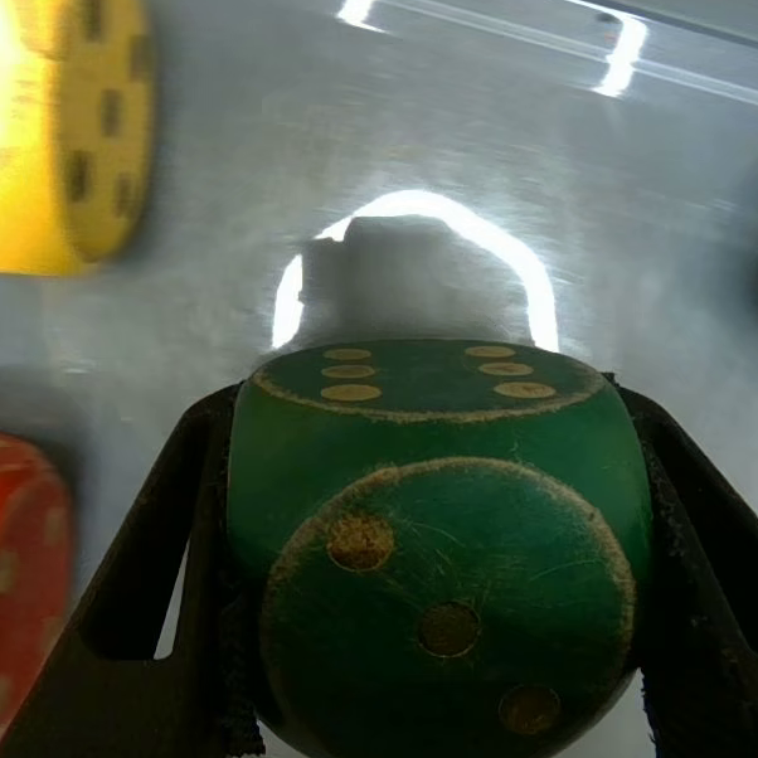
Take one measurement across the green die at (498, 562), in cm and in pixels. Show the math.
True span ≈ 4.2 cm
Edges: (233, 562), (649, 562)
Span in pixels = 649 - 233 = 416 px
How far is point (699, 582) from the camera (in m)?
0.077
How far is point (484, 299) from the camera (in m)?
0.152
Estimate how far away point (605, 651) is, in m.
0.080
